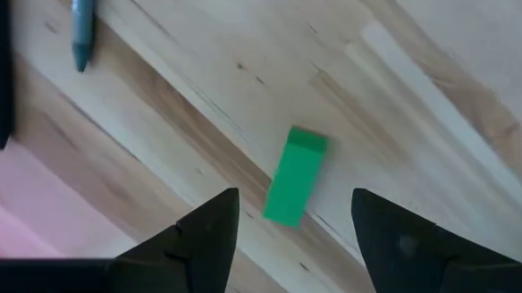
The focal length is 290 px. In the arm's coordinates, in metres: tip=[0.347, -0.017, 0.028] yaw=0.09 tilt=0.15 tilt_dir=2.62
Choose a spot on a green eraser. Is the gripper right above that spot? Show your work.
Green eraser: at (298, 171)
Where the gripper would land: (304, 172)
Offset right in the picture ≈ -0.003 m
Offset up in the picture ≈ 0.000 m
Picture right, in the arm's axes = (cos(yaw), sin(yaw)) = (cos(0.09), sin(0.09)) = (0.996, 0.090)
Picture up, in the arm's axes = (-sin(yaw), cos(yaw)) = (-0.090, 0.996)
Move = offset right × picture right + offset up × picture up = -0.003 × (0.996, 0.090) + 0.000 × (-0.090, 0.996) = (-0.003, 0.000) m
Target = tip + move = (0.347, -0.017) + (-0.003, 0.000) = (0.344, -0.017) m
Distance to move = √((-0.003)² + 0.000²) = 0.003 m
Lined up (within 0.02 m)? 0.003 < 0.02, so yes
